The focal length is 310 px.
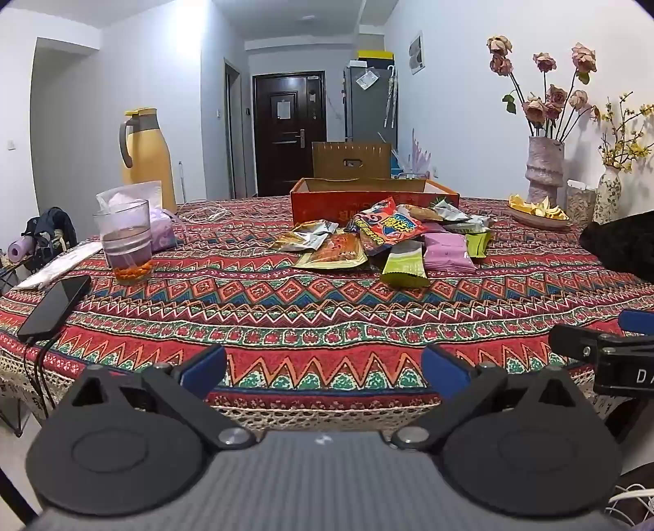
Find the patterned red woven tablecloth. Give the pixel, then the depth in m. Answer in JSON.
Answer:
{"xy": [327, 310], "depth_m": 0.300}

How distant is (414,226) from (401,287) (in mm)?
113

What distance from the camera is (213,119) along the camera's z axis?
286.0cm

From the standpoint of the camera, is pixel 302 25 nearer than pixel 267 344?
No

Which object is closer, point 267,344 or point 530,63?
point 267,344

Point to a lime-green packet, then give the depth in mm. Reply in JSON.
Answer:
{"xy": [404, 267], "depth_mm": 351}

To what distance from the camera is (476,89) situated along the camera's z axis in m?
1.281

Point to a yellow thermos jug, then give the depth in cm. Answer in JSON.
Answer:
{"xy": [143, 157], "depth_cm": 63.4}

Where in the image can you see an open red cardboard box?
(374, 198)

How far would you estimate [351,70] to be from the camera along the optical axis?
2.754 m

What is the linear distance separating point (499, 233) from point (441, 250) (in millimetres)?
254

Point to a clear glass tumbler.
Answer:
[124, 241]

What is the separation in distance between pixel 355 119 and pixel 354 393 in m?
3.299

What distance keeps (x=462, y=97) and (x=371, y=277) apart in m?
1.677

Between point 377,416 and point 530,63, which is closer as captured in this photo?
point 377,416

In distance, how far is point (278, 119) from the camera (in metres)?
4.503

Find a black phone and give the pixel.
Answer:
[55, 306]

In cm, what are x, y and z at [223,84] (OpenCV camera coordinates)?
(-122.4, -226.4, 304.9)

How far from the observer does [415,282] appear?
33.2 centimetres

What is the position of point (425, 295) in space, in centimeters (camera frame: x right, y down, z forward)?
(11.2, 2.7, 32.9)

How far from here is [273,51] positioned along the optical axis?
155.73 inches

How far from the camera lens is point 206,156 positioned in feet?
9.095

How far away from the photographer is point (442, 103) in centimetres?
176.6
